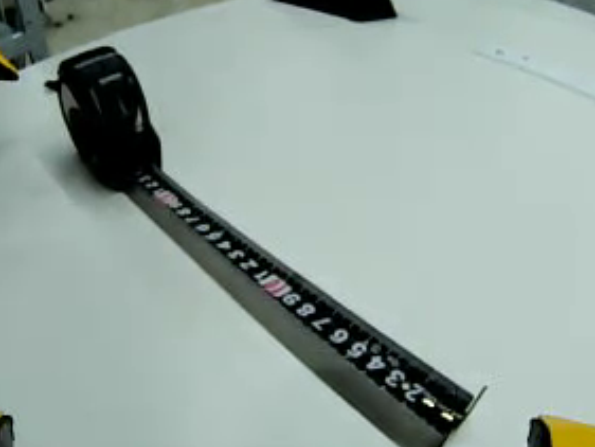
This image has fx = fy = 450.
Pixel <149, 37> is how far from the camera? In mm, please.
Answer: 546 mm
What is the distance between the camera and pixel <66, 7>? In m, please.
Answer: 3.805 m
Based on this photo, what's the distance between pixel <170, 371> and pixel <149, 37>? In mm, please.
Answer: 506 mm
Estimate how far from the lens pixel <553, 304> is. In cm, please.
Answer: 20.1 cm
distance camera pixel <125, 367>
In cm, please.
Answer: 17.9 cm
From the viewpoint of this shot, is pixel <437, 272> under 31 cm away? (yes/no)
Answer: yes
